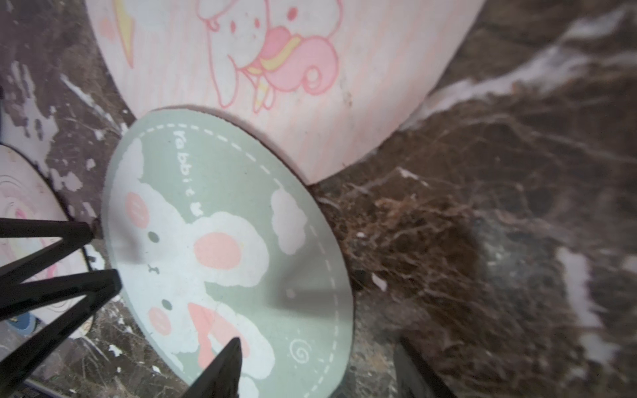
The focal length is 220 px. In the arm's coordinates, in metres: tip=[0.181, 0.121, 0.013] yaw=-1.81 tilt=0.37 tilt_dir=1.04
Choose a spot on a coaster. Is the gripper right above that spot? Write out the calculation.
Coaster: pixel (224, 252)
Spot straight below the gripper: (334, 307)
Gap right in the image: about -0.063 m
Gap up in the image: about 0.011 m
Image right, in the arm's axes = (cos(yaw), sin(yaw)) = (cos(-1.81), sin(-1.81)) = (-0.237, -0.972)
Image up, in the arm's axes = (-sin(yaw), cos(yaw)) = (0.972, -0.237)
Move = gap right * image right + gap up * image up = -0.063 * (-0.237, -0.972) + 0.011 * (0.972, -0.237) = (0.026, 0.059) m
New position = tip + move = (0.181, 0.121) + (0.026, 0.059) = (0.207, 0.180) m
Length of the move = sqrt(0.026^2 + 0.059^2) = 0.064 m
Lined up (within 0.02 m)? 0.064 >= 0.02, so no
